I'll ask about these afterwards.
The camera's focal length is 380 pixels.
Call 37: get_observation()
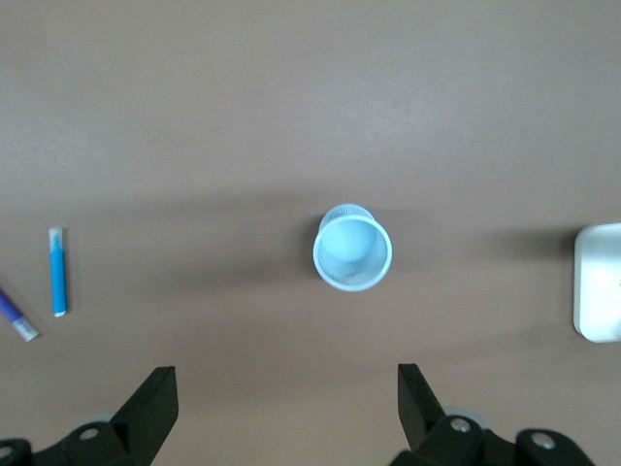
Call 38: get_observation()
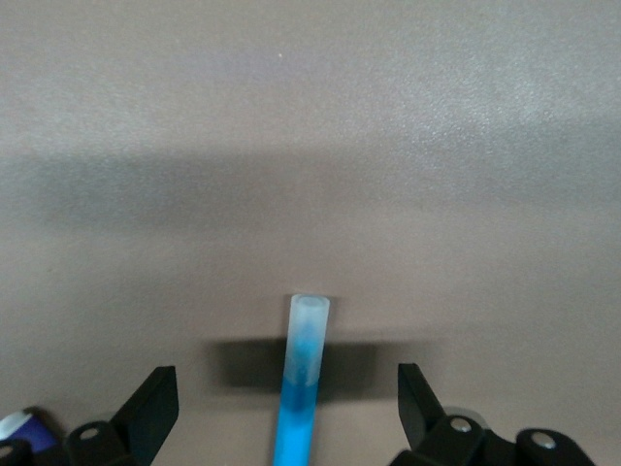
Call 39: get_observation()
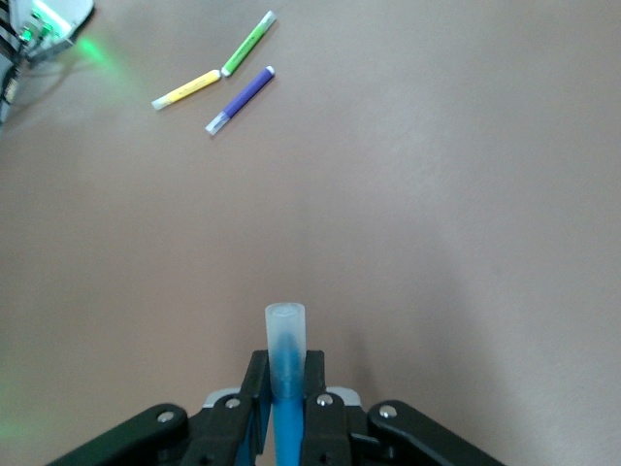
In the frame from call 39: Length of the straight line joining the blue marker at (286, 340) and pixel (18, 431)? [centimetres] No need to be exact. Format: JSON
{"answer_cm": 51}
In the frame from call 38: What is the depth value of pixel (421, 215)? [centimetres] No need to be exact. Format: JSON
{"answer_cm": 14}
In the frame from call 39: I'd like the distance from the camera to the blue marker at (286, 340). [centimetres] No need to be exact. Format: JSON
{"answer_cm": 14}
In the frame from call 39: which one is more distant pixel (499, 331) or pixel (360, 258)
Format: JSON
{"answer": "pixel (360, 258)"}
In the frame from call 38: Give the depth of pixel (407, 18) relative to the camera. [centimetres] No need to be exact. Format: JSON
{"answer_cm": 13}
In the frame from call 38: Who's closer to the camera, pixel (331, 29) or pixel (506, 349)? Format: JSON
{"answer": "pixel (331, 29)"}
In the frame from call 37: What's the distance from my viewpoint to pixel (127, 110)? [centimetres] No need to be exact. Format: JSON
{"answer_cm": 49}
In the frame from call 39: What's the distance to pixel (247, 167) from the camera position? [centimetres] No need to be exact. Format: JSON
{"answer_cm": 50}
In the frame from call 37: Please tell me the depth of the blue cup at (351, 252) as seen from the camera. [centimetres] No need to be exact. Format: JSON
{"answer_cm": 51}
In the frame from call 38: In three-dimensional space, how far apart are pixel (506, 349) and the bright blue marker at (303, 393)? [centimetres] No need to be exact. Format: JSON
{"answer_cm": 9}
